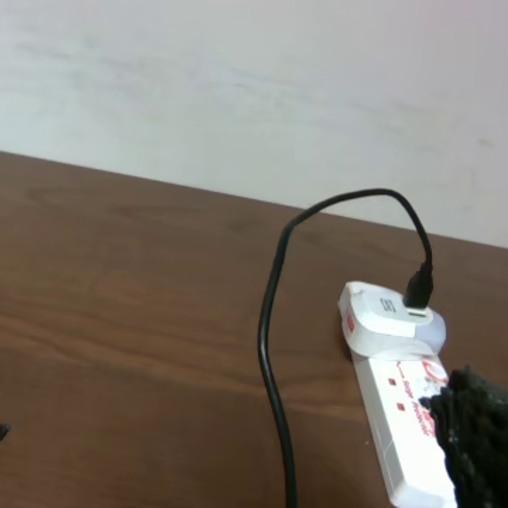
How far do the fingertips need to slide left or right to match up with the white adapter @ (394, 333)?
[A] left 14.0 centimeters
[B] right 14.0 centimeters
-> B
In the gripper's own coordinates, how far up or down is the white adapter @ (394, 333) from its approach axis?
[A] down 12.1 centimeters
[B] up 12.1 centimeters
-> A
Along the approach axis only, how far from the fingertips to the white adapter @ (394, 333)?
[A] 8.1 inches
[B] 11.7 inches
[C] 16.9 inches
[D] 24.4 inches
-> A
